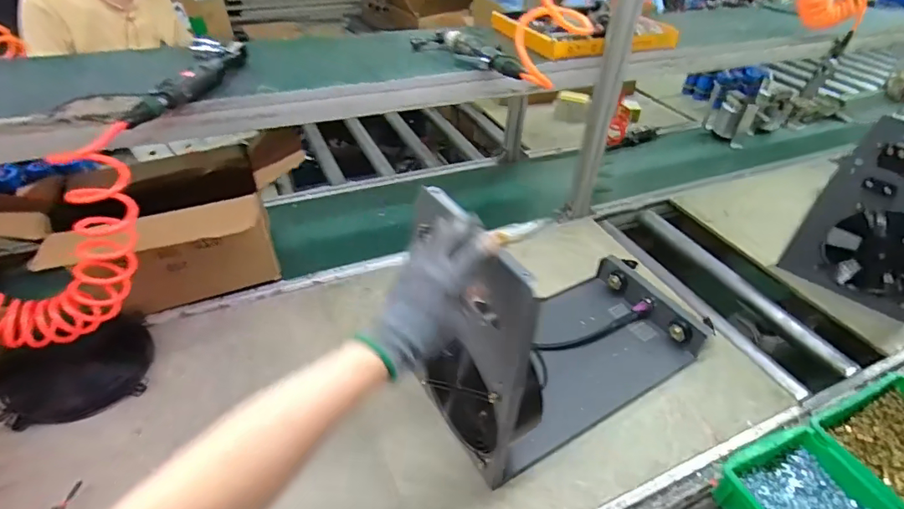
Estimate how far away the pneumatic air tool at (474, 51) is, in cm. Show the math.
Edge pixels: (411, 39), (524, 70)
Real size across the view ≈ 22.8 cm
Size in the image = sqrt((524 - 411)^2 + (70 - 39)^2) = 117 px
Focal length ≈ 480 px
Distance = focal length * real size / size in the image = 480 * 22.8 / 117 = 93.5 cm
